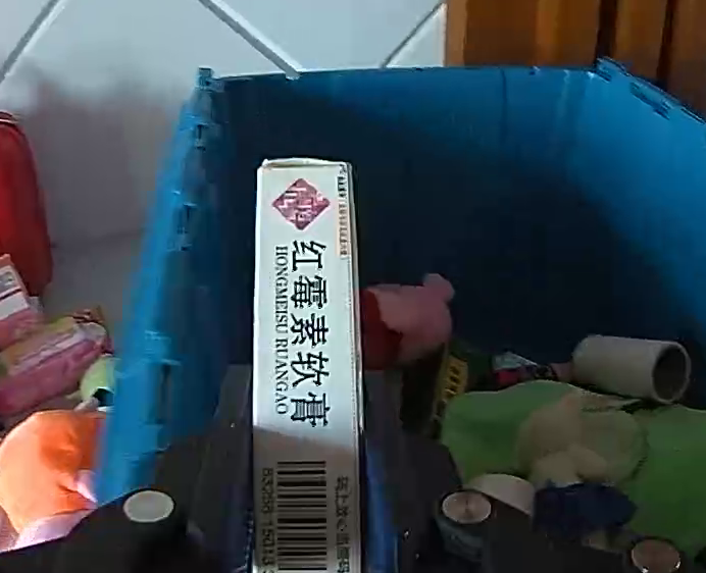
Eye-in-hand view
Operator: Tell me the depth offset from the long white ointment box near (308,355) to the cardboard tube near (635,365). Roughly is fine. Reply in plain English.
Robot: How much farther the cardboard tube near (635,365) is than the long white ointment box near (308,355) from the camera: 34 centimeters.
Operator: Tell me the distance from the viewpoint to the orange plush near (48,462). Roughly is fine. Reply in plain English.
Robot: The depth at the orange plush near (48,462) is 44 centimeters.
Operator: what is distance of the blue bin near (507,151) to the camera
Roughly is fine. Reply in plain English.
Robot: Along the camera's viewing axis, the blue bin near (507,151) is 61 centimeters out.
Operator: By what amount is the spot at pixel (613,421) deeper than the spot at pixel (234,412)? Roughly is fine. Reply in plain English.
Robot: The spot at pixel (613,421) sits deeper in the scene than the spot at pixel (234,412), by 28 centimeters.
Operator: how much further is the spot at pixel (650,159) than the spot at pixel (130,567) from the cam
Roughly is fine. Reply in plain English.
Robot: From the viewpoint, the spot at pixel (650,159) is farther than the spot at pixel (130,567) by approximately 44 centimeters.
Operator: Looking at this photo, what's the depth of the spot at pixel (481,545)? Roughly is fine. Reply in plain English.
Robot: The z-distance from the camera to the spot at pixel (481,545) is 8 centimeters.
